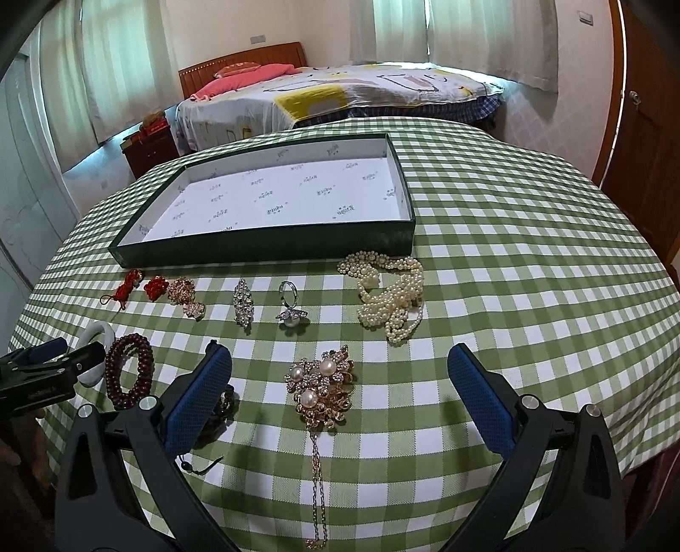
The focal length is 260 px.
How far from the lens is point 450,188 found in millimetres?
273

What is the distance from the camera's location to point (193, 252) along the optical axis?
212mm

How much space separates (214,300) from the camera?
7.59 inches

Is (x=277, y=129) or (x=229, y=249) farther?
(x=277, y=129)

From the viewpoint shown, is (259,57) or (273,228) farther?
(259,57)

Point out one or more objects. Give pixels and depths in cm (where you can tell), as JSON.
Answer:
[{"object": "crystal clip", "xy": [242, 304], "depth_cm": 18.0}, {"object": "bed", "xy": [340, 93], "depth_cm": 62.3}, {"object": "bangle", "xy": [96, 339]}, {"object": "gold pearl brooch", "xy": [321, 388], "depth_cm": 12.6}, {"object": "ring", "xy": [290, 305]}, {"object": "dark green box", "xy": [264, 238], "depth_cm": 19.6}]

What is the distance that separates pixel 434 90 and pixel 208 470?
1.270m

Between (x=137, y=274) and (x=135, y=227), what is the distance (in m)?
0.089

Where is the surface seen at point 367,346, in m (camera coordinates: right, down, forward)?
(0.017, 0.044, 0.156)

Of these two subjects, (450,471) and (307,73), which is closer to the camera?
(450,471)

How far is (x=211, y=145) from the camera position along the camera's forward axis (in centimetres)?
116.2

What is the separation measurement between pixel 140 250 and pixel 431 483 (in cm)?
30.5

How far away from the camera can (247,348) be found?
161mm

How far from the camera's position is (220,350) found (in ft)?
0.325

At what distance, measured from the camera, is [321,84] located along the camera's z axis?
663mm

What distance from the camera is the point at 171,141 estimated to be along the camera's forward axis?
1.632 m

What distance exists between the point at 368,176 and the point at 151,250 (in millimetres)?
256

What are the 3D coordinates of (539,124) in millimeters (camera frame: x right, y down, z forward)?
(1189, -896, 1028)
